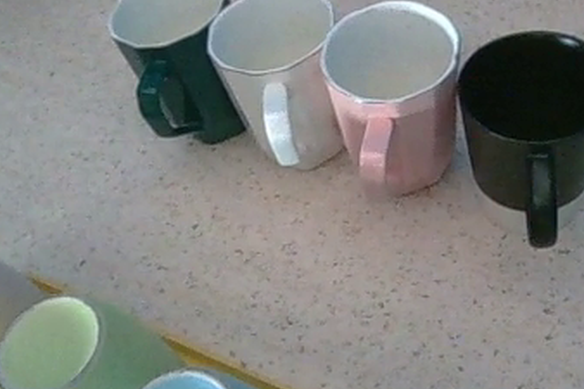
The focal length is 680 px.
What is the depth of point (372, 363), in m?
0.40
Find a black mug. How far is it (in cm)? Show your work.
Position in the image: (536, 90)
Edges: (498, 205), (557, 33)
Span in pixels = sqrt((557 - 498)^2 + (205 - 33)^2) = 182 px
True span ≈ 10.7 cm
Depth = focal length * true span / span in pixels = 680 * 10.7 / 182 = 40.0 cm
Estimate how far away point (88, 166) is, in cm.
54.4
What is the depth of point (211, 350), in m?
0.43
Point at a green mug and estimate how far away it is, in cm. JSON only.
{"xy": [71, 358], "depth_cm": 31.6}
